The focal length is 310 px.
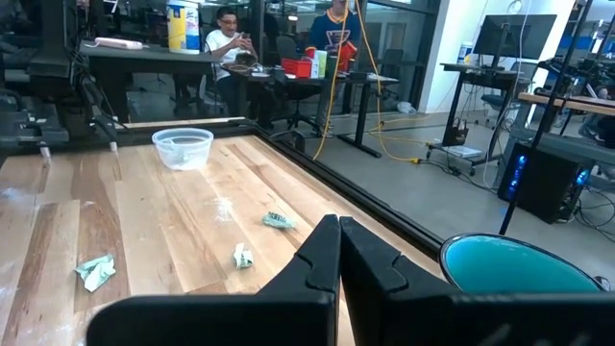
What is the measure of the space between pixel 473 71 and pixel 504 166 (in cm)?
97.1

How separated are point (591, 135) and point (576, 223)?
2.208 ft

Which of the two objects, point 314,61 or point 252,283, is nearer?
point 252,283

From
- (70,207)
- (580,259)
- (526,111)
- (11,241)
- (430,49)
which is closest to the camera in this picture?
(11,241)

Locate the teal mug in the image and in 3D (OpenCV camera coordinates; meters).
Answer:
(518, 264), at (0.161, 0.072, 0.242)

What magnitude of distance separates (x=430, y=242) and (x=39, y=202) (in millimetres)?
535

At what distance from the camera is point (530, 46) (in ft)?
8.805

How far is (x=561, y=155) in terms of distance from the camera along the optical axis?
2.228 metres

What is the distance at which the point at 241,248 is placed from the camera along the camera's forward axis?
1.213 ft

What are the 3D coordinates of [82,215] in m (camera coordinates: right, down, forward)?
(-0.307, 0.056, 0.408)

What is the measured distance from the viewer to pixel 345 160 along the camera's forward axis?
10.440ft

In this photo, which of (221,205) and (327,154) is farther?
(327,154)

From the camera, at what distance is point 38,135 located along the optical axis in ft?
1.526

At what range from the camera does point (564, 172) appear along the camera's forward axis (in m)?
2.164

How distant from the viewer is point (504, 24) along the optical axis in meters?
2.760

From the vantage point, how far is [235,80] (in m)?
2.668

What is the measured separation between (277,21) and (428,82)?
2464 mm

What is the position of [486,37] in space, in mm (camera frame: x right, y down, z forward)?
(1638, -1285, 2917)
